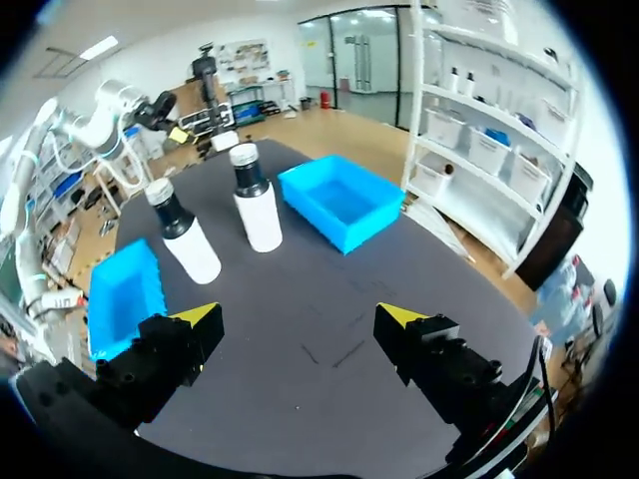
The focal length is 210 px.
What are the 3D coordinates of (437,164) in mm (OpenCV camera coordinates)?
(1026, -548, 1375)

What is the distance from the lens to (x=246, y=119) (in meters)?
3.416

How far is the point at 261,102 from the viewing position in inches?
138.50

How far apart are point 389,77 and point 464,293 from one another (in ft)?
12.070

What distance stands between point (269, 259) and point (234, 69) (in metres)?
4.501

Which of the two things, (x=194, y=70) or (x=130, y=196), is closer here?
(x=194, y=70)

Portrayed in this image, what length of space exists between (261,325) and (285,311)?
43mm

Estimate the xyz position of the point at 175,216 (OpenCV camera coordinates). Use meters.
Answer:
(-0.183, -0.024, 0.250)

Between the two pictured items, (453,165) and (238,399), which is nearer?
(238,399)

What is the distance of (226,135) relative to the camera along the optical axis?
225.6cm

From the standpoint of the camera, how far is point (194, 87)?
265.7cm

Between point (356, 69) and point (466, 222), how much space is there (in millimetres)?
3426

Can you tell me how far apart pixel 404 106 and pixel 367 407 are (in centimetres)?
371.6

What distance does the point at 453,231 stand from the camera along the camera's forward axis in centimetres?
129.8

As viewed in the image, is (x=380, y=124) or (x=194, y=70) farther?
(x=380, y=124)

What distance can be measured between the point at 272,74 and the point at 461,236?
460.2 centimetres

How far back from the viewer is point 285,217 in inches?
18.22

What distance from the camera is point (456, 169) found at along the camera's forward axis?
1.441 metres

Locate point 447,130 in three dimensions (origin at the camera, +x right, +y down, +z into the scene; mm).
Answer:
(926, -684, 1047)

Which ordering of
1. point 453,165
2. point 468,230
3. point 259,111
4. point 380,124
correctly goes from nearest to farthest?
point 468,230 < point 453,165 < point 380,124 < point 259,111

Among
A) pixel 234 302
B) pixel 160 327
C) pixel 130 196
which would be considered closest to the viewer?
pixel 160 327

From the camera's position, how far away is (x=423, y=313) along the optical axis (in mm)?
284

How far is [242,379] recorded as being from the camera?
0.231 m
